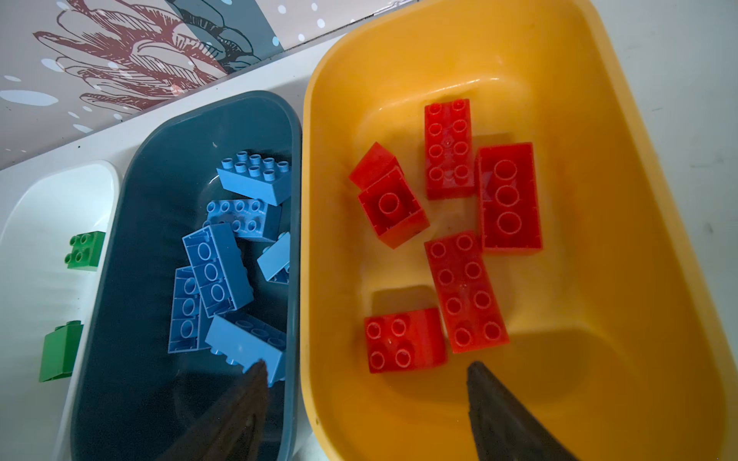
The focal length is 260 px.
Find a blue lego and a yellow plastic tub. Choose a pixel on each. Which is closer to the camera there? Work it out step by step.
Blue lego: at (213, 253), depth: about 20.1 cm
Yellow plastic tub: at (616, 360), depth: about 13.2 cm
Depths: 13.2 < 20.1
Answer: yellow plastic tub
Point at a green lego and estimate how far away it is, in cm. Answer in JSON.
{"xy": [83, 258], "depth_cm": 23.6}
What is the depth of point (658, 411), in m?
0.105
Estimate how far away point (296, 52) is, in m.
0.311
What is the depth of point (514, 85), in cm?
19.1
